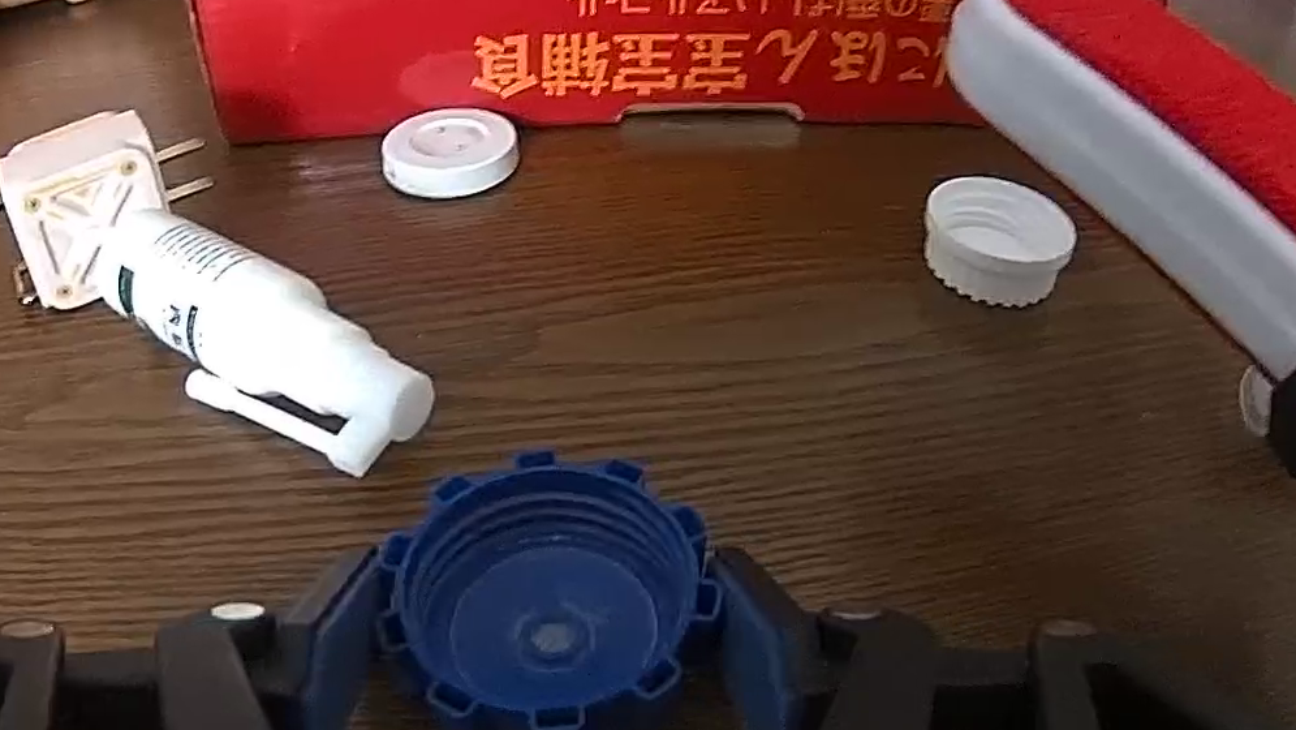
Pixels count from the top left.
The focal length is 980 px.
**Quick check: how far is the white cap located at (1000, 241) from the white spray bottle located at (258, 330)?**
18 cm

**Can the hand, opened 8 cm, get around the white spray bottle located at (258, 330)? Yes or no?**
yes

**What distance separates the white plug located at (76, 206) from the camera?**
23 cm

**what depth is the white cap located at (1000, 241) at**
23 cm

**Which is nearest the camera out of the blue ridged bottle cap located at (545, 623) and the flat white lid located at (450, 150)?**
the blue ridged bottle cap

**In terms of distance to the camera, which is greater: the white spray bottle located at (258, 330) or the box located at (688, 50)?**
the box

